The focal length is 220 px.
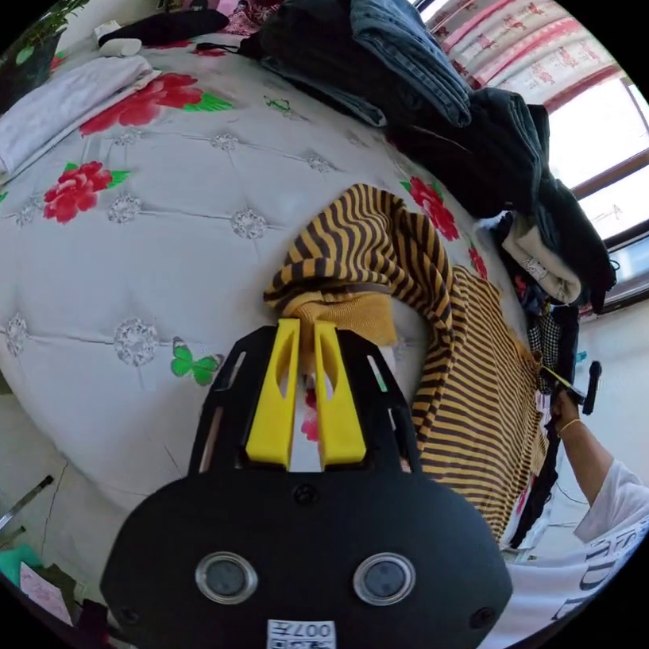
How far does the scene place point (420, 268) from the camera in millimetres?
249

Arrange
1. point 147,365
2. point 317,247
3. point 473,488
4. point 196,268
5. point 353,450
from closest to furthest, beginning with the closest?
point 353,450
point 147,365
point 196,268
point 317,247
point 473,488

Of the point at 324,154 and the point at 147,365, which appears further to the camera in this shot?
the point at 324,154

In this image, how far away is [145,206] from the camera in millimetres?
140

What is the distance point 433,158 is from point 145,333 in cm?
59.8

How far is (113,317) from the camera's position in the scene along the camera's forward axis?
116 millimetres

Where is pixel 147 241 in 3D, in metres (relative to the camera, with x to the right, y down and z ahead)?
(-0.142, -0.067, 0.138)

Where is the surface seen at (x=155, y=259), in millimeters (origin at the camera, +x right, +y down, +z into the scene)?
(-132, -51, 139)

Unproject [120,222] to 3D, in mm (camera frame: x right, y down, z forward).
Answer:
(-172, -86, 127)

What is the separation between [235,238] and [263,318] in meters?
0.076

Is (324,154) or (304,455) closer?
(304,455)

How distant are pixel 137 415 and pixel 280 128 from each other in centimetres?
36.8

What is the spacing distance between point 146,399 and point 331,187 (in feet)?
0.961

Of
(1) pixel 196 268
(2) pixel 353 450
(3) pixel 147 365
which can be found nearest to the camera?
(2) pixel 353 450

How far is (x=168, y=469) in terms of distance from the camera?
0.111m

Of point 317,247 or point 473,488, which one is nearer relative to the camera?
point 317,247

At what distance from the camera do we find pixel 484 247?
49.0 cm

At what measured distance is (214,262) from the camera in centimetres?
16.4

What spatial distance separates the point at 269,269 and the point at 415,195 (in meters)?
0.337

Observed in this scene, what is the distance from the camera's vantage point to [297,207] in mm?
217

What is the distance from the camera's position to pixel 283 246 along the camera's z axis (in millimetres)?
199

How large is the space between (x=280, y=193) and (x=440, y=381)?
0.887ft

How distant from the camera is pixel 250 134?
0.689ft
